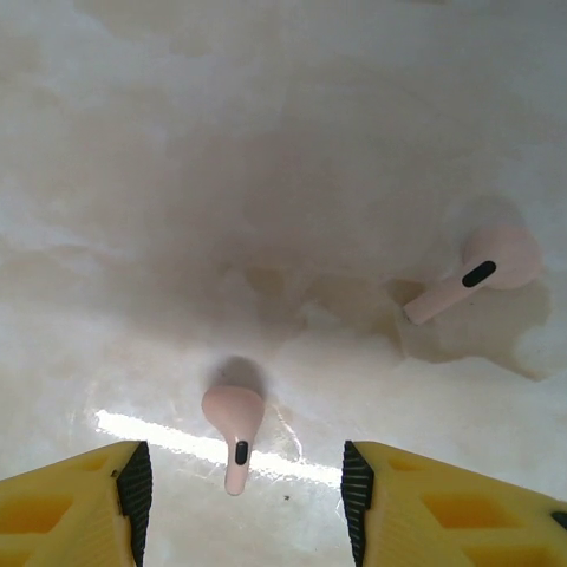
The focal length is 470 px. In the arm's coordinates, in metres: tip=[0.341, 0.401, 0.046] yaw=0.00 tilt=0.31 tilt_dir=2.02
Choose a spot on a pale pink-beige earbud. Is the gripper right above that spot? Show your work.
Pale pink-beige earbud: at (235, 414)
Going straight down, the gripper lands at: (262, 399)
Gap right in the picture ≈ -0.007 m
Gap up in the picture ≈ -0.002 m
Picture right, in the arm's axes = (cos(yaw), sin(yaw)) = (cos(0.00), sin(0.00)) = (1.000, 0.000)
Picture up, in the arm's axes = (-sin(yaw), cos(yaw)) = (0.000, 1.000)
Move = gap right × picture right + gap up × picture up = -0.007 × (1.000, 0.000) + (-0.002) × (0.000, 1.000) = (-0.007, -0.002) m
New position = tip + move = (0.341, 0.401) + (-0.007, -0.002) = (0.334, 0.399) m
Length of the move = √((-0.007)² + (-0.002)²) = 0.007 m
Lined up (within 0.02 m)? 0.007 < 0.02, so yes
